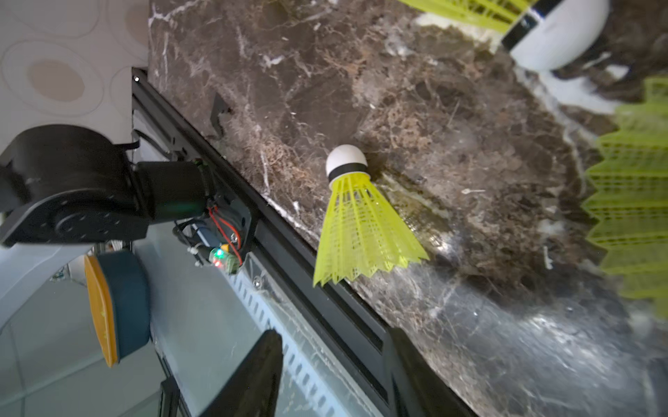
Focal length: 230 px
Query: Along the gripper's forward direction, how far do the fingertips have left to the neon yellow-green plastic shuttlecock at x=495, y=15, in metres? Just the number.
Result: 0.068
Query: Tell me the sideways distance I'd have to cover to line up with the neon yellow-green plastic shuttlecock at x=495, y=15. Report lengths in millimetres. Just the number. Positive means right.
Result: +72
